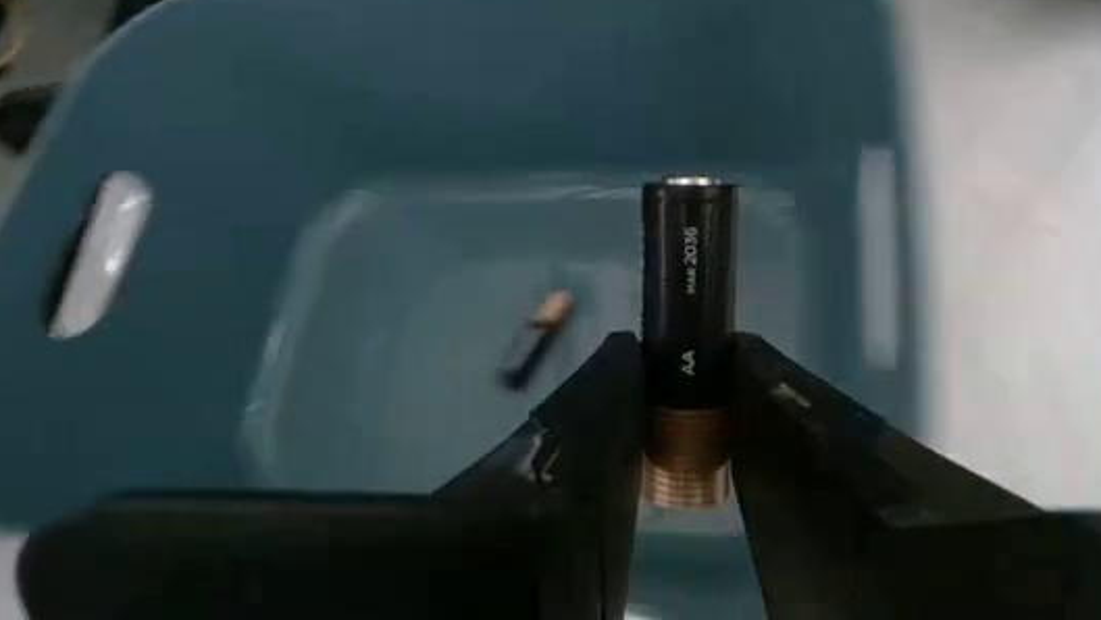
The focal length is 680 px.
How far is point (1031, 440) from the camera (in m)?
0.229
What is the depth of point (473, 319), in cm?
29.9
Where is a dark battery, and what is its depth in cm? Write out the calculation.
Pixel: (685, 202)
Endpoints: (686, 409), (690, 178)
Size in the image = √((690 − 686)² + (409 − 178)²) = 231 px
Real size ≈ 3.2 cm
Depth = focal length × real size / size in the image = 680 × 3.2 / 231 = 9.4 cm
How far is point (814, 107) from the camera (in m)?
0.228
